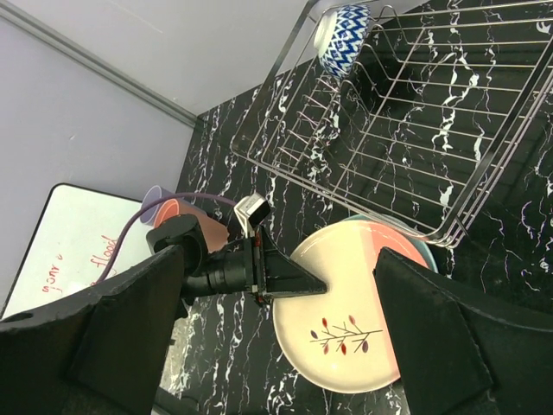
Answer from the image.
To get the dish rack located at 411,138 out of the picture by the shortest sideways route, do I slide it right or left?
right
If an object at the centre and the dish rack located at 411,138 were listed from right to left, would the dish rack located at 411,138 be listed before or after the centre object?
before
